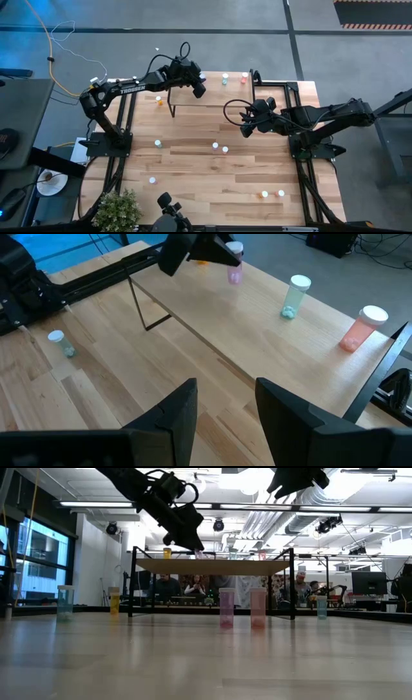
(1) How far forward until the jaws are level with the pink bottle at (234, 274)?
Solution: 276 mm
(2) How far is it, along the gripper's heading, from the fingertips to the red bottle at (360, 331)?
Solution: 156 mm
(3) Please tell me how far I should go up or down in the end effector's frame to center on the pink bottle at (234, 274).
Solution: 51 mm up
